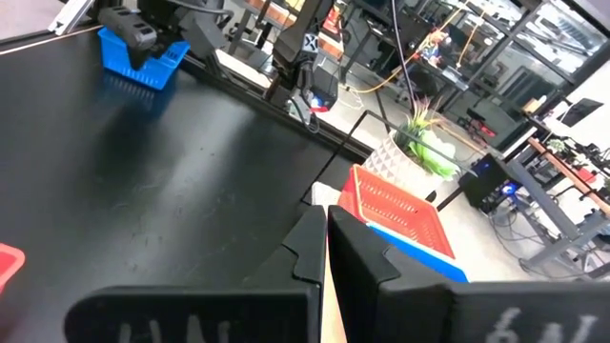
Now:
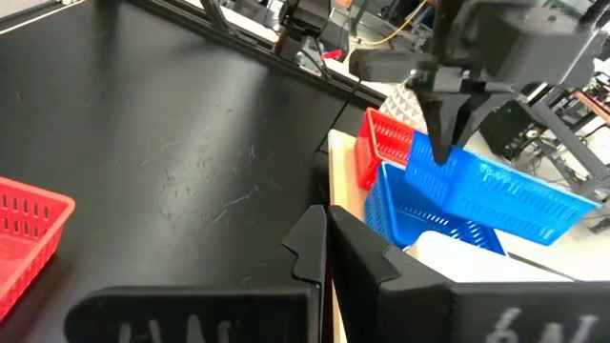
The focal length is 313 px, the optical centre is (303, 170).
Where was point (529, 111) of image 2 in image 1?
[504, 168]
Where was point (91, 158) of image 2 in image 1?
[57, 199]
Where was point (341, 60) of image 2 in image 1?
[329, 108]
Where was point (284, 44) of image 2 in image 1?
[275, 91]
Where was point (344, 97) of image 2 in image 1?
[332, 148]
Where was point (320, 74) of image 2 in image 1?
[309, 123]
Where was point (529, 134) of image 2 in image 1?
[505, 190]
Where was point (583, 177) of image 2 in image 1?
[555, 236]
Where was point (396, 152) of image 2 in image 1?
[379, 210]
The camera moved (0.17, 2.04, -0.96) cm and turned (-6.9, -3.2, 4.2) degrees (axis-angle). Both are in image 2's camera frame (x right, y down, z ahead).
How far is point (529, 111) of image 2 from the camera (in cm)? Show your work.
Match in image 1: (504, 168)
Lens distortion: small
Corrected for the turn = (504, 168) rotated by (6.9, 3.2, -4.2) degrees = (530, 113)
Parallax in y = 113 - 111 = 2 px, too small to triangulate
Depth ≈ 302.3 cm
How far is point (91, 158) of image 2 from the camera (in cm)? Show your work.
Match in image 1: (57, 199)
Lens distortion: small
Corrected for the turn = (57, 199) rotated by (6.9, 3.2, -4.2) degrees = (87, 177)
Parallax in y = 177 - 158 = 19 px
Pixels from centre = 177 - 170 = 7 px
Depth = (focal length × move down - pixels from centre × move ahead) / parallax = (313 × 2.04 - 7 × (-0.96)) / 19 = (638.52 - (-6.72)) / 19 = 645.24 / 19 = 34.0 cm
